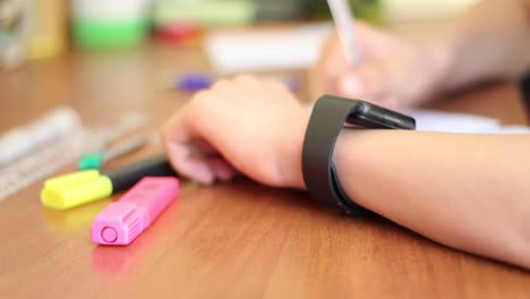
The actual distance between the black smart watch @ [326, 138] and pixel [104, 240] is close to 6 in.
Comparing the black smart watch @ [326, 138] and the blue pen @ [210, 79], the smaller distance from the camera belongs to the black smart watch.
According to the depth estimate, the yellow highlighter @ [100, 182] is 27 in from the camera.
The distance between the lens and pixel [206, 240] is 25 in.
